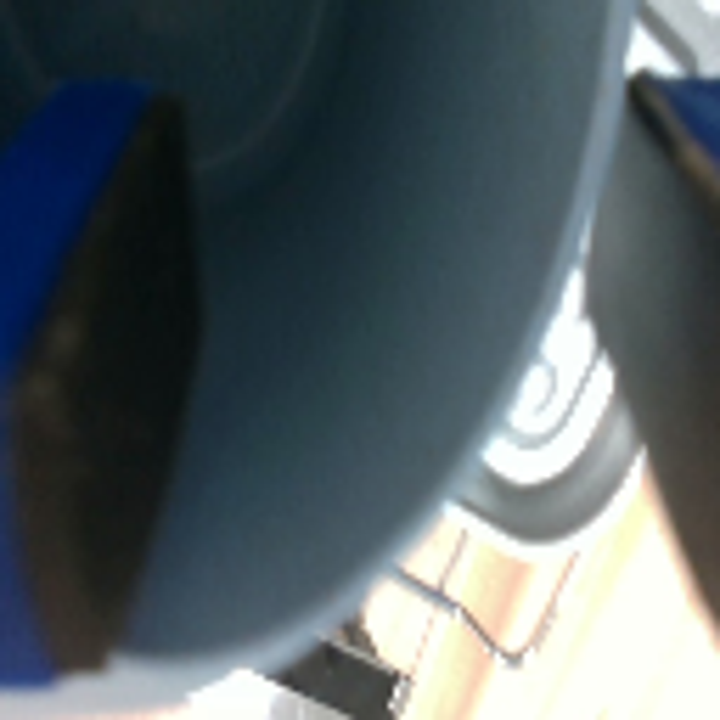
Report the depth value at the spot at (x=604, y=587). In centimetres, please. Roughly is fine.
34 cm.
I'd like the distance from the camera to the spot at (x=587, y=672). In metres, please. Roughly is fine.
0.35 m.
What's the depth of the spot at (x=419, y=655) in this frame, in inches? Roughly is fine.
13 in.
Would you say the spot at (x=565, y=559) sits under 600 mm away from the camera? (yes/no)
Yes.
